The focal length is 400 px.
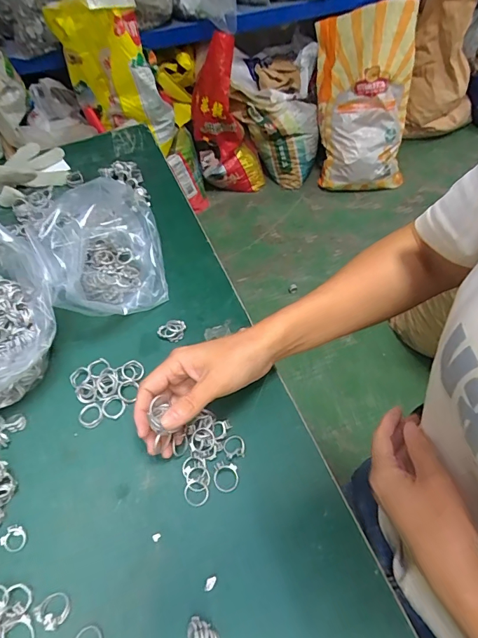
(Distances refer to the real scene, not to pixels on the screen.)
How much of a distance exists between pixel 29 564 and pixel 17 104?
1379 mm

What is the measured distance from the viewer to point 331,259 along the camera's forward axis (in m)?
1.516

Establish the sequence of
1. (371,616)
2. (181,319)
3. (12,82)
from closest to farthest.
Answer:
(371,616)
(181,319)
(12,82)

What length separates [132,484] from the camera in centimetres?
34.7

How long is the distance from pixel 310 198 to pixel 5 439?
1.609 m

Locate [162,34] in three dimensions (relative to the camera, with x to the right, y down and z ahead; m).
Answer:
(-0.283, -1.048, 1.478)

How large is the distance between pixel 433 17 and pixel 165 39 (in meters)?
1.056

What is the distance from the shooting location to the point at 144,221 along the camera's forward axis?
18.70 inches

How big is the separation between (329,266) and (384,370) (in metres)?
0.496

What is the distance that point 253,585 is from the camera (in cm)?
29.6

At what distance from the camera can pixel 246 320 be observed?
0.440 metres

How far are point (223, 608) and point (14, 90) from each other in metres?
1.464

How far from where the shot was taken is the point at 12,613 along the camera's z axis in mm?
290

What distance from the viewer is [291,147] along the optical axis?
171.6 cm

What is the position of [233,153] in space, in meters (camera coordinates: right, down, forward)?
(-0.022, -0.698, 1.689)

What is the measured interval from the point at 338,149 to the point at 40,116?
3.667ft

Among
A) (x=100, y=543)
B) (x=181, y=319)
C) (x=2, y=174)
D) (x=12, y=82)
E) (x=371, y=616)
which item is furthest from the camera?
(x=12, y=82)

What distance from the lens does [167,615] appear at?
0.290 metres

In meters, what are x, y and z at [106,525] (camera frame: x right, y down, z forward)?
(-0.109, 0.170, 0.330)

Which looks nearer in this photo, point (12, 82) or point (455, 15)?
point (12, 82)

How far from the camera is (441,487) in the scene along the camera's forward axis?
0.268 meters

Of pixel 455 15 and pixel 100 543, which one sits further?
pixel 455 15

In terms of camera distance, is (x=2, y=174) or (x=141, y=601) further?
(x=2, y=174)
